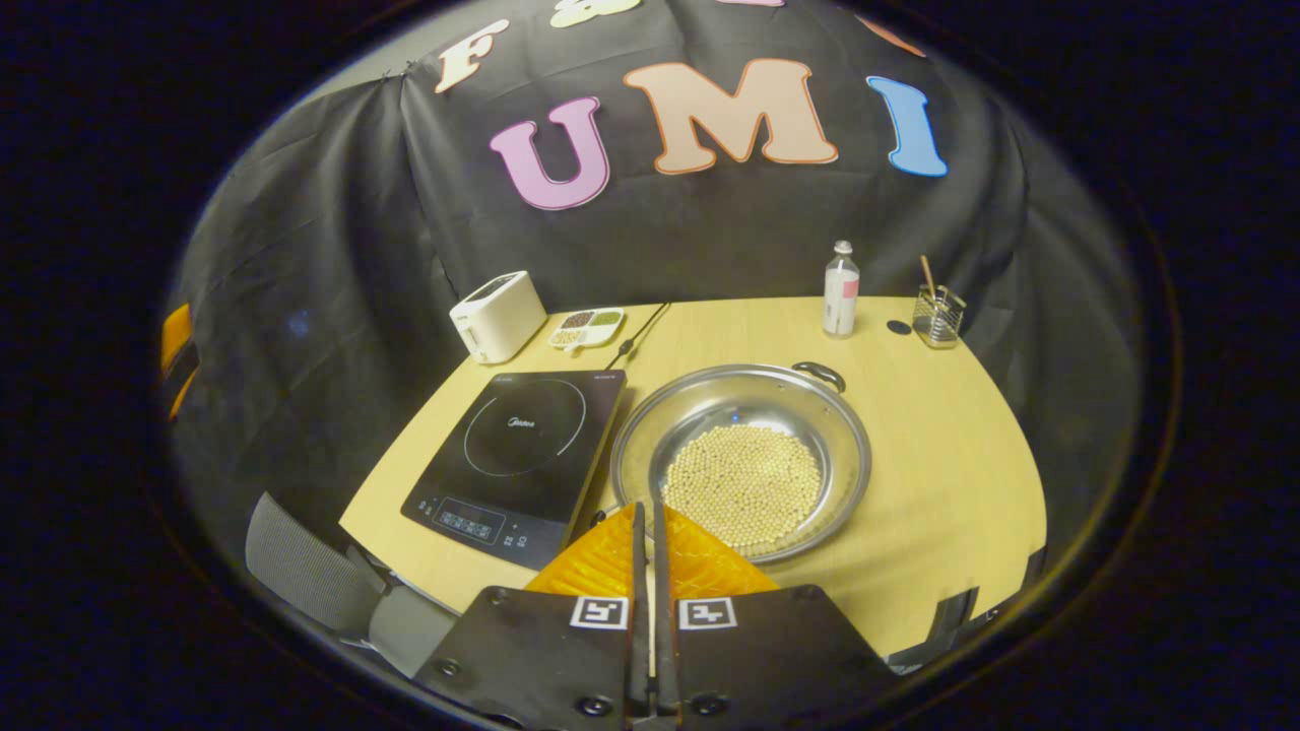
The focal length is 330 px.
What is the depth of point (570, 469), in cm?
35.3
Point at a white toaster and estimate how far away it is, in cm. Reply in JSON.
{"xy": [496, 317], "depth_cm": 61.8}
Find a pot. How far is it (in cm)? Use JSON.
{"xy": [741, 459], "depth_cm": 37.7}
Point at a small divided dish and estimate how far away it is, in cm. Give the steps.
Position in the image: (587, 326)
Opposite edges: (551, 335), (621, 324)
Size in the image = √((621 − 551)² + (335 − 324)²) = 71 px
True size ≈ 15.7 cm
Distance from the camera = focal length × true size ÷ size in the image = 330 × 15.7 ÷ 71 = 73.0 cm
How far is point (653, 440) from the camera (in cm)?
39.6
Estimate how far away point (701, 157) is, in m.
0.49
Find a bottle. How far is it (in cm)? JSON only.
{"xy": [840, 289], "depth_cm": 46.9}
